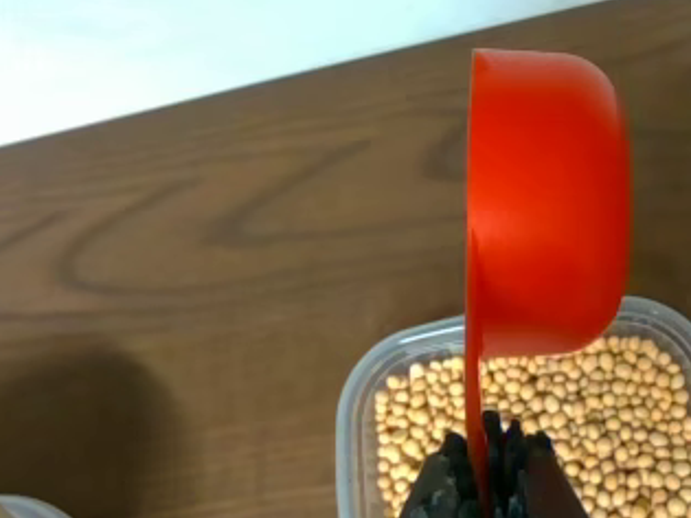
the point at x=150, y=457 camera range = 0.406 metres
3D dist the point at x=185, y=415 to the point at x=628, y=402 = 0.239 metres
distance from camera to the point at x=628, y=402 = 0.288 metres
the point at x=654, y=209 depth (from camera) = 0.370 metres
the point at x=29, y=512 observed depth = 0.387 metres
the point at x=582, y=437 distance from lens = 0.287 metres
